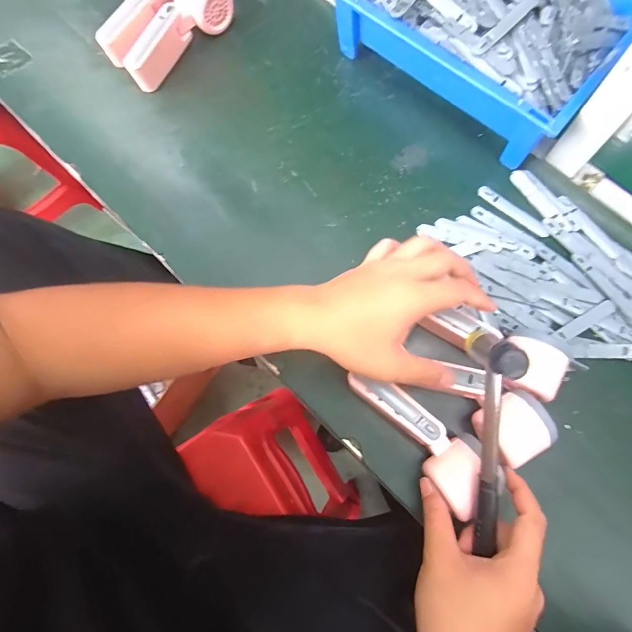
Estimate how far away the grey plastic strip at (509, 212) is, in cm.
45.2
